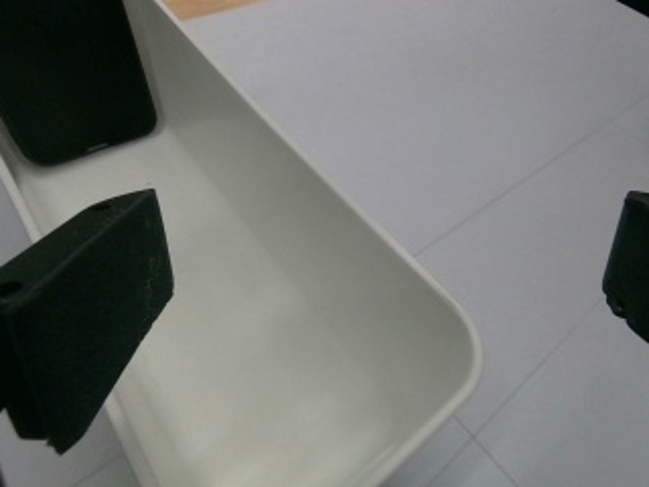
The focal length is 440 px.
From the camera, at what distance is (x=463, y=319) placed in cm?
13.2

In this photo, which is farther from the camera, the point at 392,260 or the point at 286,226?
the point at 286,226

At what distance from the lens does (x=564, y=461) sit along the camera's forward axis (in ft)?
0.657

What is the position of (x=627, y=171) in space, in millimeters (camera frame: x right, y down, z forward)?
(243, -58, 332)

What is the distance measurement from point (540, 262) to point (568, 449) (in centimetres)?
11.2

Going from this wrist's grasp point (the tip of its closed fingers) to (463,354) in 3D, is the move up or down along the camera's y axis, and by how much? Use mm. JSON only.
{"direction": "down", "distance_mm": 39}

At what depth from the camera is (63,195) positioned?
268mm

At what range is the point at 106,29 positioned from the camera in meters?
0.250

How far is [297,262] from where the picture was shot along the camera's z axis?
223 millimetres

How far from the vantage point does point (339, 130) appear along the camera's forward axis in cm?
32.8

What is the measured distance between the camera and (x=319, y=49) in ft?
1.280

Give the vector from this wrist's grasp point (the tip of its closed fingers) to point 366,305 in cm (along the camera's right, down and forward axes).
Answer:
(0.4, 3.0, 7.5)

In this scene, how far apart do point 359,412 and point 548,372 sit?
4.17 inches

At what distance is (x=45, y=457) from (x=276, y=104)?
0.258 meters

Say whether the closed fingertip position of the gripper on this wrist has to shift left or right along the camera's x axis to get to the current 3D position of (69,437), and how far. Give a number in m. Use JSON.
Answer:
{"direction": "left", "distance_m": 0.049}

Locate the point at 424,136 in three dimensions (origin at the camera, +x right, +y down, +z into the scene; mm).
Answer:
(77, -82, 333)

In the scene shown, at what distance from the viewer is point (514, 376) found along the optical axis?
224mm

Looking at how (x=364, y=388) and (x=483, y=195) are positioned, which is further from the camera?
(x=483, y=195)

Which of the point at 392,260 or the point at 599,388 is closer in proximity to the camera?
the point at 392,260

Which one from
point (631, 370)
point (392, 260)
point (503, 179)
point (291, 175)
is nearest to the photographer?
point (392, 260)

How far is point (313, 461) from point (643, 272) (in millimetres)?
160

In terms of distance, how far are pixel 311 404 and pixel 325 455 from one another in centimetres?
2.3

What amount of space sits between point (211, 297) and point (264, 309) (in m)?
0.029

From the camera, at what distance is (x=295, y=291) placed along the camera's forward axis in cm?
23.8

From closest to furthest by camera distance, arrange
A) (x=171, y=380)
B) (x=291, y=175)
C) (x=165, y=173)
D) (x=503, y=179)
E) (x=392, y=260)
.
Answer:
(x=392, y=260) → (x=291, y=175) → (x=171, y=380) → (x=165, y=173) → (x=503, y=179)

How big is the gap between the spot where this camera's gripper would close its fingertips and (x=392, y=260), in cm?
4.6

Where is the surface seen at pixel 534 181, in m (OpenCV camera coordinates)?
(0.156, -0.046, 0.315)
